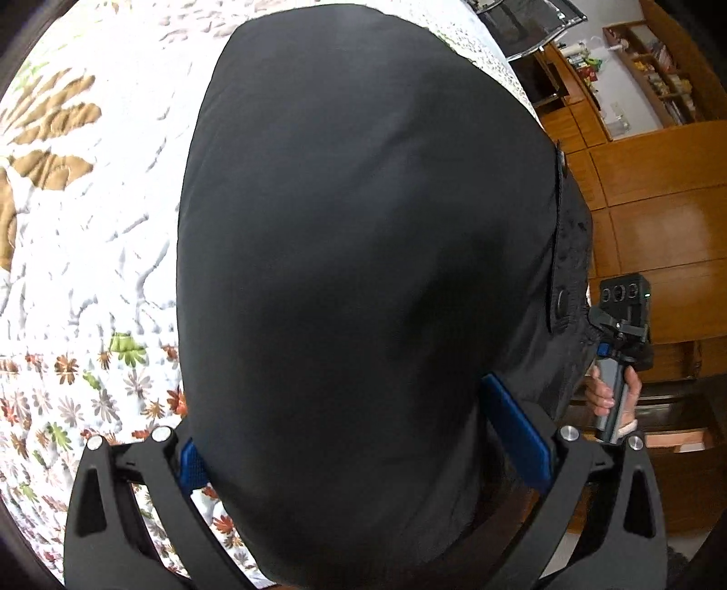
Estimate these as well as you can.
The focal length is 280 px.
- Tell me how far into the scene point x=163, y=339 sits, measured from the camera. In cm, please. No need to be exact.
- About 15 cm.
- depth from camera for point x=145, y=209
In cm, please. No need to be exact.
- About 15 cm.
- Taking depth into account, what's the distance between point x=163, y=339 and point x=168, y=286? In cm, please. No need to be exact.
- About 4 cm.
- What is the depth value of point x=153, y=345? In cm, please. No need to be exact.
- About 15 cm.
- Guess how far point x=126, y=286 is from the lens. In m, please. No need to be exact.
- About 0.14 m.
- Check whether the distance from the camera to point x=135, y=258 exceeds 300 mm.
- Nope.
